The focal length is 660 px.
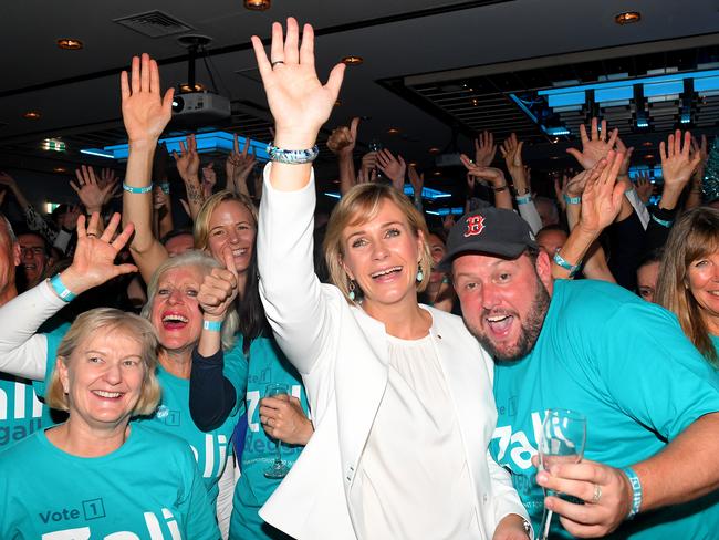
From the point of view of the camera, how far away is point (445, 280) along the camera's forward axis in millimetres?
3504

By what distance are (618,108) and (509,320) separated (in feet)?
25.0

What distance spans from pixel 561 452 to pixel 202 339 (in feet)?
4.11

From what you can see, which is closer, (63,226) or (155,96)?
(155,96)

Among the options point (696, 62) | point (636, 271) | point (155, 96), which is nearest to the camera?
point (155, 96)

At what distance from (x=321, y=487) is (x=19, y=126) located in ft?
32.6

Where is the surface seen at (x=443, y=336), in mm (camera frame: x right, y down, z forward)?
(259, 207, 2055)

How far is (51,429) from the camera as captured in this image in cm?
200

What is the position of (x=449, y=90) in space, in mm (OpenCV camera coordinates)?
(1090, -2173, 8016)

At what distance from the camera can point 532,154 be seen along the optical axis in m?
11.8

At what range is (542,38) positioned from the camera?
646cm

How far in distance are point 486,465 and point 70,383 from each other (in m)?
1.26

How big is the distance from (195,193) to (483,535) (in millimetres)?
3092

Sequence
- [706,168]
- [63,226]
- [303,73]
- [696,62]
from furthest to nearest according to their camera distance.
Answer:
[696,62] > [63,226] > [706,168] > [303,73]

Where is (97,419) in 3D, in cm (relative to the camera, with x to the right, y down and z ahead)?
(-77, 44, 195)

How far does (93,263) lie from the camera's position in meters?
2.18

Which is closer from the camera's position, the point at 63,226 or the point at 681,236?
the point at 681,236

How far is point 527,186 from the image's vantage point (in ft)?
15.4

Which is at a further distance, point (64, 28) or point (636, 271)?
point (64, 28)

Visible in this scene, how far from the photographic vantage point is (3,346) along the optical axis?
6.86 feet

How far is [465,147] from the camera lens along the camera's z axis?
11453mm

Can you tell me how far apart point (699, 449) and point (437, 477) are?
665 millimetres

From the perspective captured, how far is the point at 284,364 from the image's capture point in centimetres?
241
